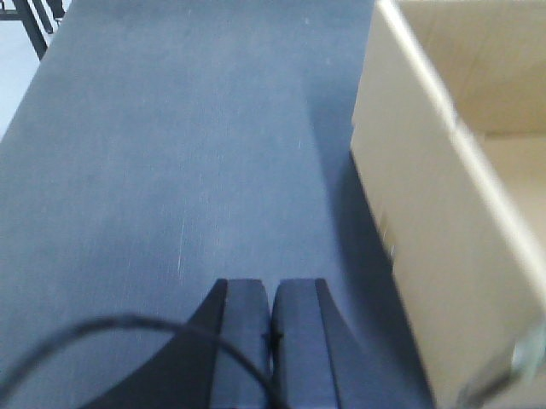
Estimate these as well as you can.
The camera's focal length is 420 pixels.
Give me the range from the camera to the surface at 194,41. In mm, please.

approx. 692 mm

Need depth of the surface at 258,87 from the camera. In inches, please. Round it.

approx. 24 in

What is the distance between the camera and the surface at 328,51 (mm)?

approx. 677 mm

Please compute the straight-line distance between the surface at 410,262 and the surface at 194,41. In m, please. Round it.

approx. 0.51 m

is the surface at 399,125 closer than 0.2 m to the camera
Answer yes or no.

no

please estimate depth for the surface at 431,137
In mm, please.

approx. 293 mm

